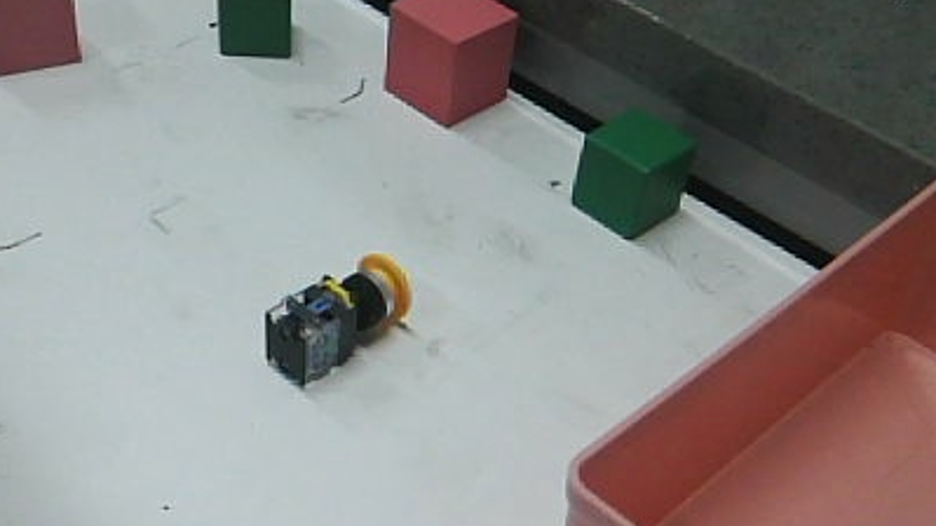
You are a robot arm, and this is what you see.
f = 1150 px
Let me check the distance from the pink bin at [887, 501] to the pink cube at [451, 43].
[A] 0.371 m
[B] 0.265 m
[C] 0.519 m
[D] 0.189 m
A
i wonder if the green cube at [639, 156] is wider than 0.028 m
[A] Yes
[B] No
A
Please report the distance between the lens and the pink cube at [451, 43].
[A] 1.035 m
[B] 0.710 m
B
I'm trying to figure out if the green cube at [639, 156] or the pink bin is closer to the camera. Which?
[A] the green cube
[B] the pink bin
B
